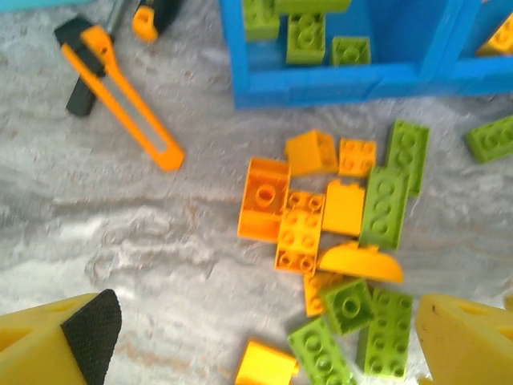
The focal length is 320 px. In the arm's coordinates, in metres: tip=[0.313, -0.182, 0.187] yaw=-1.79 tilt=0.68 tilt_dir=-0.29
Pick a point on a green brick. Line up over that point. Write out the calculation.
Green brick: pixel (313, 344)
Spot straight below the gripper: (254, 283)
Gap right in the picture ≈ 0.046 m
Gap up in the picture ≈ -0.046 m
Picture right, in the arm's axes = (cos(yaw), sin(yaw)) = (cos(-1.79), sin(-1.79)) = (-0.217, -0.976)
Picture up, in the arm's axes = (-sin(yaw), cos(yaw)) = (0.976, -0.217)
Move = gap right × picture right + gap up × picture up = 0.046 × (-0.217, -0.976) + (-0.046) × (0.976, -0.217) = (-0.055, -0.035) m
Goal = tip + move = (0.313, -0.182) + (-0.055, -0.035) = (0.258, -0.217) m
Distance to move = √((-0.055)² + (-0.035)²) = 0.065 m
Already lined up (within 0.02 m)? 0.065 ≥ 0.02, so no
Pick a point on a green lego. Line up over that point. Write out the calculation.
Green lego: pixel (409, 140)
Spot straight below the gripper: (254, 283)
Gap right in the picture ≈ 0.136 m
Gap up in the picture ≈ 0.120 m
Picture right, in the arm's axes = (cos(yaw), sin(yaw)) = (cos(-1.79), sin(-1.79)) = (-0.217, -0.976)
Picture up, in the arm's axes = (-sin(yaw), cos(yaw)) = (0.976, -0.217)
Move = gap right × picture right + gap up × picture up = 0.136 × (-0.217, -0.976) + 0.120 × (0.976, -0.217) = (0.088, -0.159) m
Goal = tip + move = (0.313, -0.182) + (0.088, -0.159) = (0.401, -0.341) m
Distance to move = √(0.088² + (-0.159)²) = 0.182 m
Already lined up (within 0.02 m)? 0.182 ≥ 0.02, so no
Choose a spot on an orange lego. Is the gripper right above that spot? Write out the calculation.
Orange lego: pixel (268, 180)
Spot straight below the gripper: (254, 283)
Gap right in the picture ≈ 0.010 m
Gap up in the picture ≈ 0.076 m
Picture right, in the arm's axes = (cos(yaw), sin(yaw)) = (cos(-1.79), sin(-1.79)) = (-0.217, -0.976)
Picture up, in the arm's axes = (-sin(yaw), cos(yaw)) = (0.976, -0.217)
Move = gap right × picture right + gap up × picture up = 0.010 × (-0.217, -0.976) + 0.076 × (0.976, -0.217) = (0.072, -0.026) m
Goal = tip + move = (0.313, -0.182) + (0.072, -0.026) = (0.385, -0.208) m
Distance to move = √(0.072² + (-0.026)²) = 0.077 m
Lined up (within 0.02 m)? 0.077 ≥ 0.02, so no
